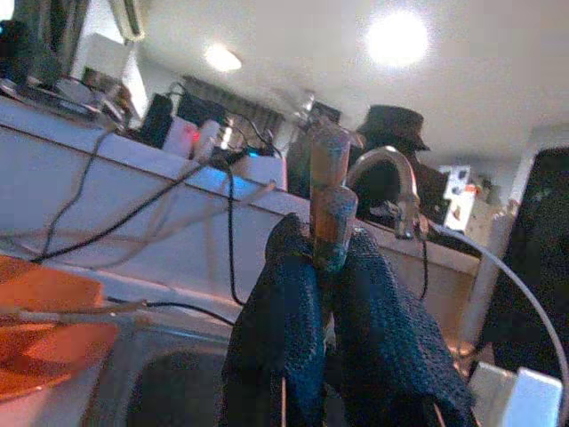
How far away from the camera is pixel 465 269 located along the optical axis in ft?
2.373

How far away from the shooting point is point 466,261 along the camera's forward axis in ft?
2.362

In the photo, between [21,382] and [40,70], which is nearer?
[21,382]

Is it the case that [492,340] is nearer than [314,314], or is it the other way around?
[314,314]

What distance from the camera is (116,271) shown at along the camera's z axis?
52.4 centimetres

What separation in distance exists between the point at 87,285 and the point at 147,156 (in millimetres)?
194

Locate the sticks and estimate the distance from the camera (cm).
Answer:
(332,195), 7.5 cm

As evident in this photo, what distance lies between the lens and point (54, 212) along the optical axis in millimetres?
477

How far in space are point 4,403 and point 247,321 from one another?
323mm

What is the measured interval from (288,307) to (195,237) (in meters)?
0.506

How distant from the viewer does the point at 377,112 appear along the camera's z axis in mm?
815

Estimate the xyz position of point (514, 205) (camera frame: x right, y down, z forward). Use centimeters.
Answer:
(41.0, -1.1, 63.1)

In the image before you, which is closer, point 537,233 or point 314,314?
point 314,314

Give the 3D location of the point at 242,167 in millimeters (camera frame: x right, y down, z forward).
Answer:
(-67, -69, 553)

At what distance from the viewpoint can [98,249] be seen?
510 millimetres

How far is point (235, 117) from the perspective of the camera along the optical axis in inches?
24.37

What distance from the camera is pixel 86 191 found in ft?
1.605
